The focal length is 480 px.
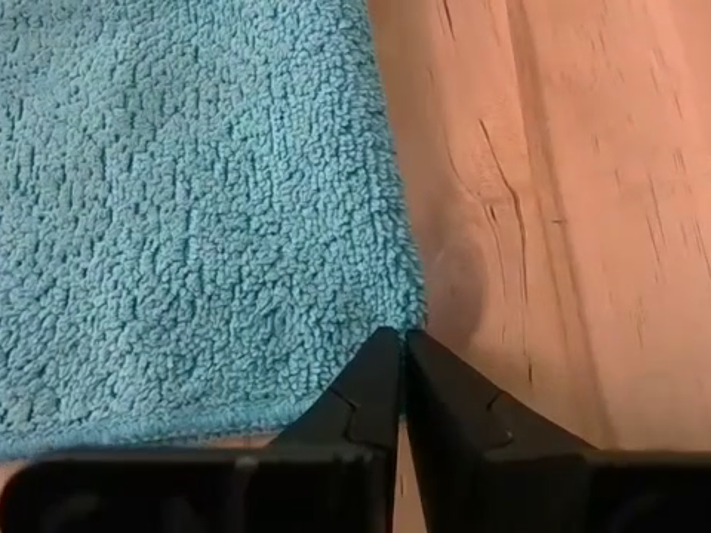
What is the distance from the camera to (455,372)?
8.0 cm

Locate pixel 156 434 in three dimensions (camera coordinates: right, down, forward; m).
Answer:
(-0.045, 0.038, 0.107)

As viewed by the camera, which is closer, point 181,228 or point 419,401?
point 419,401

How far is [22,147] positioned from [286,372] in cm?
9.9

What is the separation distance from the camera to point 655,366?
0.10 m

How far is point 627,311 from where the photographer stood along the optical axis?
10.2cm

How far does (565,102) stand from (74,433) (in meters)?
0.14

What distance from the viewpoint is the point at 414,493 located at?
0.10 metres

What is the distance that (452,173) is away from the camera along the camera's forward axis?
0.12 metres

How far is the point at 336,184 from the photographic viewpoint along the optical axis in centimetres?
11.6

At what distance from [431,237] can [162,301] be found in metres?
0.07

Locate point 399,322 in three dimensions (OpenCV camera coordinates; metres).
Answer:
(0.010, 0.012, 0.105)

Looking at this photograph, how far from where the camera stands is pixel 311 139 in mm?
121

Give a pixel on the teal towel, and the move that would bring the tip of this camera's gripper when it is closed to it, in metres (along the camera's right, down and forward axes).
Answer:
[141, 222], offset (-0.067, -0.031, 0.013)

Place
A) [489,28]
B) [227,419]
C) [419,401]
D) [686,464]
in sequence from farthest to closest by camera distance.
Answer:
[489,28]
[227,419]
[419,401]
[686,464]

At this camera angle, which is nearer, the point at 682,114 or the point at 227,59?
the point at 682,114

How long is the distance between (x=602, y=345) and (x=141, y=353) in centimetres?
10.3

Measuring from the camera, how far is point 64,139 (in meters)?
0.13
